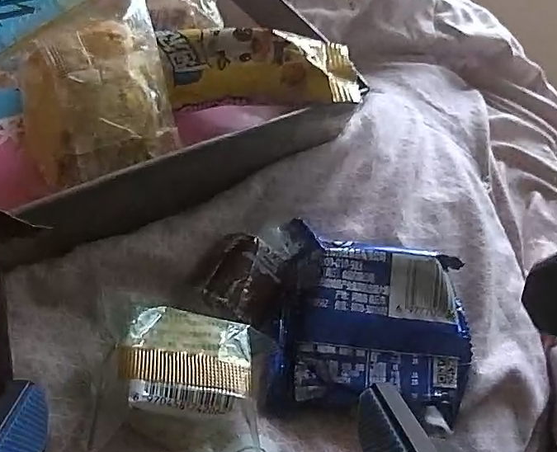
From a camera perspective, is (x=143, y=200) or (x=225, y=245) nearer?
(x=143, y=200)

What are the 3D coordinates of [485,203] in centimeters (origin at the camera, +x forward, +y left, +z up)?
(23.9, -10.4, 1.2)

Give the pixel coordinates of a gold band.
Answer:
(186, 374)

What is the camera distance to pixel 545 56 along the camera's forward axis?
4.546 ft

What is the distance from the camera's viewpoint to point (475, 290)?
7.70 inches

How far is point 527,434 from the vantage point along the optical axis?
18.1 centimetres

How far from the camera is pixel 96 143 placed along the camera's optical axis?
134 millimetres

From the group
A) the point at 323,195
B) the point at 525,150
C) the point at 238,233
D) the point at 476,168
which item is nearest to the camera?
the point at 238,233

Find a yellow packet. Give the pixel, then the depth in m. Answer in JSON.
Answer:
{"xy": [260, 69], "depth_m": 0.175}

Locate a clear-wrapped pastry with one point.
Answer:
(95, 86)

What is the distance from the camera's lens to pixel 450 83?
324mm

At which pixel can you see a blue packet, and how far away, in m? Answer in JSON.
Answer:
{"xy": [375, 325], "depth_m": 0.159}

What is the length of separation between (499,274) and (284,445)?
0.421ft

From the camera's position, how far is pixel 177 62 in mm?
170

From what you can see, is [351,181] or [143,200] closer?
[143,200]

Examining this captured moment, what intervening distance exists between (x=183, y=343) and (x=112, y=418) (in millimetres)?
29

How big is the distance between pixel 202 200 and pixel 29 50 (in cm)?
7.6

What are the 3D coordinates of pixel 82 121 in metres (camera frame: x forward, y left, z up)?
(0.131, 0.053, 0.029)

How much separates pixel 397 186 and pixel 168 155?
110mm

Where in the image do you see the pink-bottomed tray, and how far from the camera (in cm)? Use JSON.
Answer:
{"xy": [177, 176], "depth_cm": 14.9}

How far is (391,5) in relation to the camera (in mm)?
307

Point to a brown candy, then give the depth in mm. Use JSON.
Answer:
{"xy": [235, 267], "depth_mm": 157}

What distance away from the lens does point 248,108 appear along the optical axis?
0.652 ft
